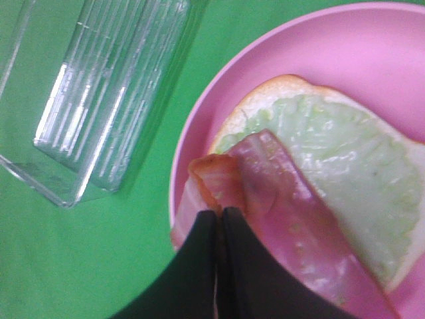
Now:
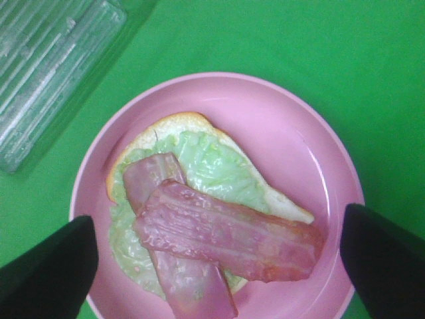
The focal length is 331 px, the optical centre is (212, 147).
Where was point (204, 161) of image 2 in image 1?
[310, 129]
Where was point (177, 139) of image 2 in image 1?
[271, 112]
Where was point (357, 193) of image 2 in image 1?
out of view
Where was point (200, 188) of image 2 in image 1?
[312, 163]
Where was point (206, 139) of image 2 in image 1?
[306, 102]
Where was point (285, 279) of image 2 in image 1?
out of view
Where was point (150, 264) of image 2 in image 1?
hidden
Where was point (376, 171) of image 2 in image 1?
out of view
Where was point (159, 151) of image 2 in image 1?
[252, 131]
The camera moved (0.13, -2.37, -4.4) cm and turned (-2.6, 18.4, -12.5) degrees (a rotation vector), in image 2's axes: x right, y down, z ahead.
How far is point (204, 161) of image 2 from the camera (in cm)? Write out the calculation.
Match in image 1: (310, 129)
Lens distortion: small
Corrected for the turn = (310, 129) rotated by (2.6, -18.4, 12.5) degrees = (205, 124)
Parallax in y = 124 - 161 = -37 px
Pixels from centre = 124 - 147 = -23 px
Depth = (focal length · move down - pixels from centre · move ahead) / parallax = (331 · (-2.37) - (-23) · (-4.4)) / (-37) = (-784.47 - 101.2) / (-37) = -885.67 / (-37) = 23.9 cm
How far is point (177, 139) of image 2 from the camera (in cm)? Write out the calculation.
Match in image 1: (271, 112)
Lens distortion: small
Corrected for the turn = (271, 112) rotated by (2.6, -18.4, 12.5) degrees = (172, 99)
Parallax in y = 99 - 139 = -40 px
Pixels from centre = 99 - 147 = -48 px
Depth = (focal length · move down - pixels from centre · move ahead) / parallax = (331 · (-2.37) - (-48) · (-4.4)) / (-40) = (-784.47 - 211.2) / (-40) = -995.67 / (-40) = 24.9 cm
